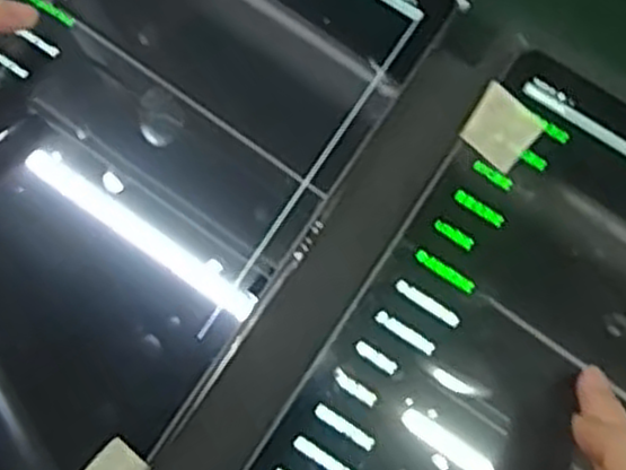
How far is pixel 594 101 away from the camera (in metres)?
0.33

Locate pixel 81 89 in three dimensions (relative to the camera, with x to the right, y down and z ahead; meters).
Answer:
(-0.090, -0.056, 0.330)

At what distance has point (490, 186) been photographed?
0.32m

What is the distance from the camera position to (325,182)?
0.32m

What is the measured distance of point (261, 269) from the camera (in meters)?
0.32

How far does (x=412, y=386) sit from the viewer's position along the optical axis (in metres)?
0.31

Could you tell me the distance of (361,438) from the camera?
307 millimetres

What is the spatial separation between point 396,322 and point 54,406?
0.13 meters

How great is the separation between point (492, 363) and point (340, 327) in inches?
2.19

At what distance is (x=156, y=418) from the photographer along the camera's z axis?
0.30 meters

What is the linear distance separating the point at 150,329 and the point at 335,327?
6.7 cm

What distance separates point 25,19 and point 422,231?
0.16 meters

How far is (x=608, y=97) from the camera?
332 millimetres

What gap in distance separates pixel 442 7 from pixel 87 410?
20.0 centimetres

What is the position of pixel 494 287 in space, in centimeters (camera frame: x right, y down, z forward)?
(6.5, 1.9, 31.7)

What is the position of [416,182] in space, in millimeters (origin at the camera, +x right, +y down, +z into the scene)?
(38, -19, 324)

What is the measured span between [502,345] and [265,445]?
0.09 m

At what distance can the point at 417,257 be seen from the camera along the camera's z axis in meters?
0.32
